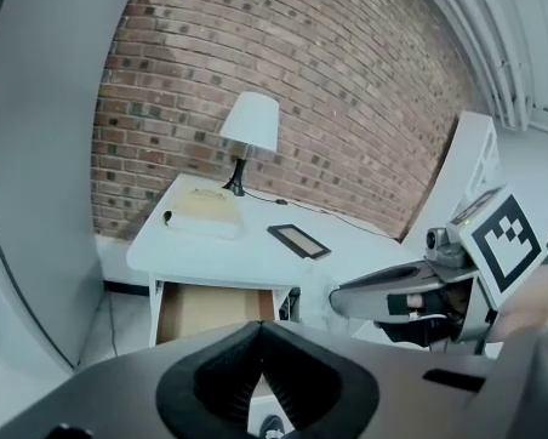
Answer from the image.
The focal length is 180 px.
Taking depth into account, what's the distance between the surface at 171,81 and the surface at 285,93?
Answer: 47.2 cm
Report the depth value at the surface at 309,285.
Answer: 17.7 cm
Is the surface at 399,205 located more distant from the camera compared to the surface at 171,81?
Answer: Yes
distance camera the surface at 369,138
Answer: 96.3 cm
